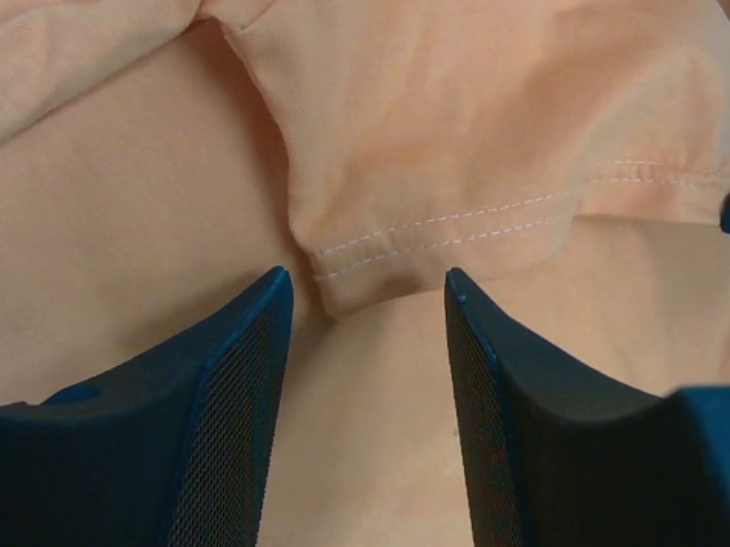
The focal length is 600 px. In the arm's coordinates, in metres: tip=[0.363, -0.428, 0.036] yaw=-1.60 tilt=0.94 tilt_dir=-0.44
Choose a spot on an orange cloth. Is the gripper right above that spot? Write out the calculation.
Orange cloth: pixel (500, 59)
Going straight down, the gripper lands at: (355, 268)
Gap right in the image ≈ 0.051 m
Gap up in the image ≈ 0.059 m
Image right, in the arm's axes = (cos(yaw), sin(yaw)) = (cos(-1.60), sin(-1.60)) = (-0.029, -1.000)
Image up, in the arm's axes = (-sin(yaw), cos(yaw)) = (1.000, -0.029)
Move = gap right * image right + gap up * image up = 0.051 * (-0.029, -1.000) + 0.059 * (1.000, -0.029) = (0.058, -0.053) m
Goal = tip + move = (0.363, -0.428) + (0.058, -0.053) = (0.421, -0.481) m
Length of the move = sqrt(0.058^2 + (-0.053)^2) = 0.079 m
Lined up (within 0.02 m)? 0.079 >= 0.02, so no
